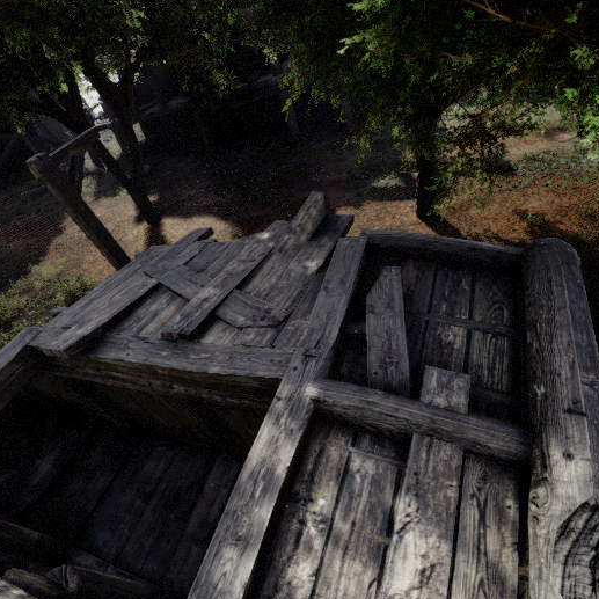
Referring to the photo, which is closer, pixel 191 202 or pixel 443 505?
pixel 443 505

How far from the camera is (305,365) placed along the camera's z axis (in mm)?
3541

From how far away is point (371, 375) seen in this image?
3.45 m

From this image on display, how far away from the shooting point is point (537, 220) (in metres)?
9.32

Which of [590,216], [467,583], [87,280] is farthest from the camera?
[87,280]

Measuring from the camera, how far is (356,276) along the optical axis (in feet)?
13.8

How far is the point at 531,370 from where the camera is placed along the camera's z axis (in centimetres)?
310

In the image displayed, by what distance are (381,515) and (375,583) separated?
43 centimetres

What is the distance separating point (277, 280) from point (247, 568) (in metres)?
3.24

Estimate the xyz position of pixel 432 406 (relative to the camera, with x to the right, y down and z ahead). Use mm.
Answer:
(1124, 902, 3080)

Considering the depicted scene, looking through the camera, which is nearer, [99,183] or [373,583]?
[373,583]

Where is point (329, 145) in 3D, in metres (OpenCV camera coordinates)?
(1.27, -6.43, 15.63)

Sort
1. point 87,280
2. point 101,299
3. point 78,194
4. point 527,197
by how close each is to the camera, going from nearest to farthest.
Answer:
point 101,299, point 78,194, point 527,197, point 87,280

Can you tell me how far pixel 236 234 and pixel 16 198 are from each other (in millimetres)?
16126

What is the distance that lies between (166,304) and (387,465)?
3.67 meters

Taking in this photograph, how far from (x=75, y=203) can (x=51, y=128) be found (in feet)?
84.5

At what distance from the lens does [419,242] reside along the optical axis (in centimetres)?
445

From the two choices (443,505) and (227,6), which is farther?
(227,6)

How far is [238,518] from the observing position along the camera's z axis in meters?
2.76

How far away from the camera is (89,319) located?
5171 mm

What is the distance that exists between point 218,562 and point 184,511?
4.14 metres

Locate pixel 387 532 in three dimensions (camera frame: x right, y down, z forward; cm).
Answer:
(65, 172, 269)

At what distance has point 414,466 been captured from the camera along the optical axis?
2.84 meters
